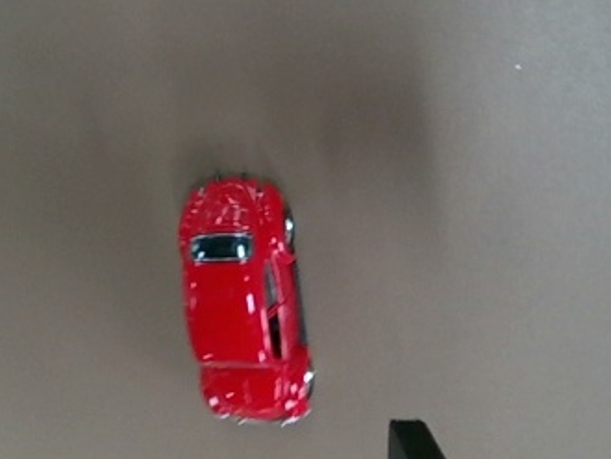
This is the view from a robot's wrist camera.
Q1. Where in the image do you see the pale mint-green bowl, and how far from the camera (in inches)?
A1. I don't see a pale mint-green bowl.

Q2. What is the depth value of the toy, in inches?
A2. The camera sees the toy at a depth of 9.1 inches.

